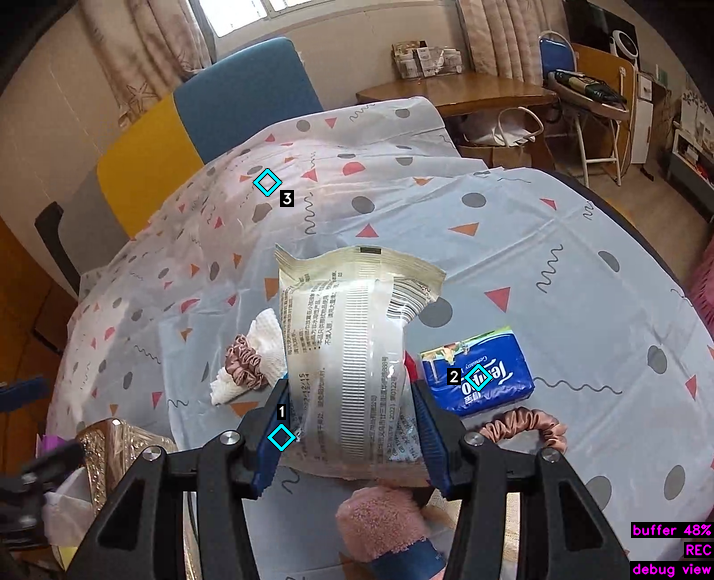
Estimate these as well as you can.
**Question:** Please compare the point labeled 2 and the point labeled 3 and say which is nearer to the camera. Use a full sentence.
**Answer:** Weighing the point labeled 2 against the point labeled 3 for camera distance, the nearer is the point labeled 2.

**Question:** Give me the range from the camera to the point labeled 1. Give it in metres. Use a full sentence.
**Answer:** From where the picture was taken, the point labeled 1 is about 0.088 metres away.

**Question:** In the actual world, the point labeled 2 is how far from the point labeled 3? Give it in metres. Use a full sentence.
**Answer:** distance from the point labeled 2 to the point labeled 3 is roughly 0.368 metres

